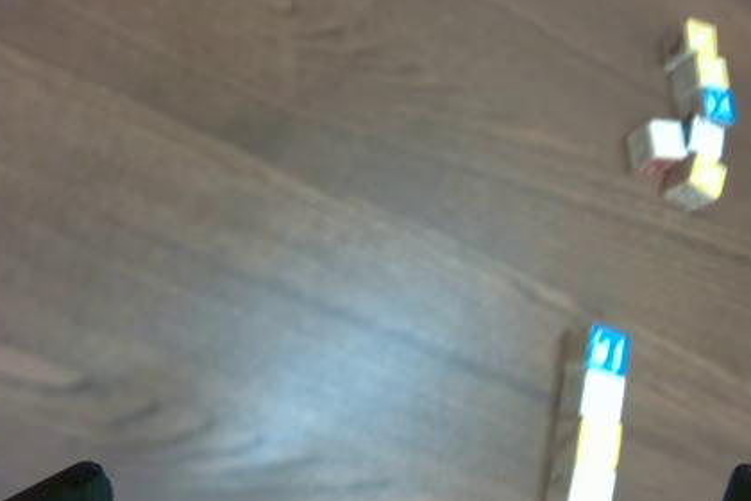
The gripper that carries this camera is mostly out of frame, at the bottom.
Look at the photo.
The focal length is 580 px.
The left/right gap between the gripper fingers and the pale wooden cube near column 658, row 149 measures 0.193 metres right.
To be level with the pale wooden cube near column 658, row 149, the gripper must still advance 0.376 metres.
